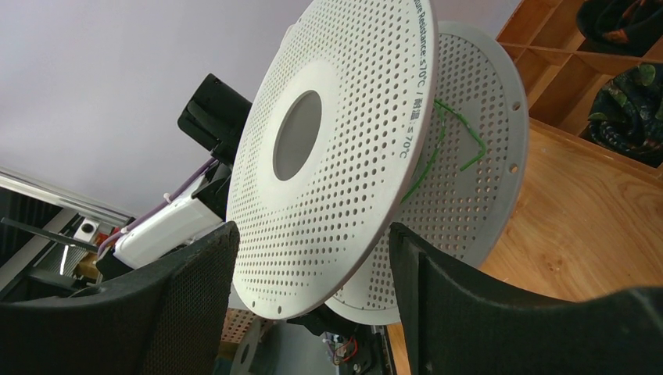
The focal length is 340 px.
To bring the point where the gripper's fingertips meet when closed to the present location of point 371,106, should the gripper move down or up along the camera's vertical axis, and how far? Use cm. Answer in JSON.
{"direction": "up", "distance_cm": 5.1}

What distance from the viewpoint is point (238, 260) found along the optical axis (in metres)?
0.213

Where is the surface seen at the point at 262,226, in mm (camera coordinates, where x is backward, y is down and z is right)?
(-196, 24, -38)

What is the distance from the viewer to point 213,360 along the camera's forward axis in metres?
0.112

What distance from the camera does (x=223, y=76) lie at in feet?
2.252

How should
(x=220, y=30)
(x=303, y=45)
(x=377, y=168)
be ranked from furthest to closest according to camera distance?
(x=220, y=30) > (x=303, y=45) > (x=377, y=168)

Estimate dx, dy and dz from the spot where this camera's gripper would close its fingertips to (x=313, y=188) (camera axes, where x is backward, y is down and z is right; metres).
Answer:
(-0.009, -0.018, -0.001)

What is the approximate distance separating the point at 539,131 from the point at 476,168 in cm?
32.0

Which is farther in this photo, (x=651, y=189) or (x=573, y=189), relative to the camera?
(x=573, y=189)

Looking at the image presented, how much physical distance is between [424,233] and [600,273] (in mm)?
250

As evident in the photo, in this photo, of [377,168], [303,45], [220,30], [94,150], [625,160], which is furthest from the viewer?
[94,150]

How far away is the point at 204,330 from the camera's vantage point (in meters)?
0.104

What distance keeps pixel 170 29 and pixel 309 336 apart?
0.726 metres

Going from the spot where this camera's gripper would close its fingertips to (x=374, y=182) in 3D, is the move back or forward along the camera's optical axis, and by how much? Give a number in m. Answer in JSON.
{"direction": "back", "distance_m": 0.025}

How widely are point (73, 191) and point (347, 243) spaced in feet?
3.119

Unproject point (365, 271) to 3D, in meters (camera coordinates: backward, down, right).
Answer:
(-0.209, 0.054, 0.023)

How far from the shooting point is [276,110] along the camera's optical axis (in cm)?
23.1

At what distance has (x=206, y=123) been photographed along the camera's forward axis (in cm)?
37.1

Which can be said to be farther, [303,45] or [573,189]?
[573,189]

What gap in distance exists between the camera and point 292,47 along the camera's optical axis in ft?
0.763

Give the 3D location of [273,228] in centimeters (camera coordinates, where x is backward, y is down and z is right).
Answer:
(-18.5, 2.4, -3.0)

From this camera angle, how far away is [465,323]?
0.067 meters

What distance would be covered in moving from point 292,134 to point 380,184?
11.1 cm

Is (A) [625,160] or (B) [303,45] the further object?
(A) [625,160]

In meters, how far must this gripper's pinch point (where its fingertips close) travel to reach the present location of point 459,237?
0.069

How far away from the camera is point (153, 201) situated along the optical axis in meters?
0.841

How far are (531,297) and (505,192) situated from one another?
0.291 feet
